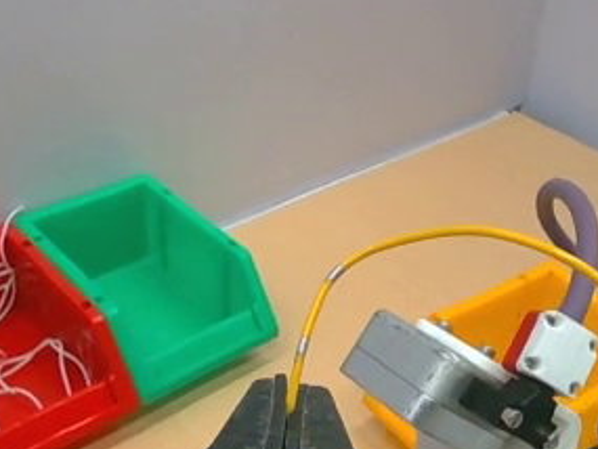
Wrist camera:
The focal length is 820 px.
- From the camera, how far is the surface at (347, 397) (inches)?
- That's 23.6 in.
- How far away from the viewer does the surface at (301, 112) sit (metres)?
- Somewhere near 0.781 m.
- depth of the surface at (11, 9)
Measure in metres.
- 0.561 m or so.
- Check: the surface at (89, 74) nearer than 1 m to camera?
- yes
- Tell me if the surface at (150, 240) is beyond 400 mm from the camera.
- yes
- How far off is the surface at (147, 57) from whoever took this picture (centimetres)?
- Roughly 64.6 cm.
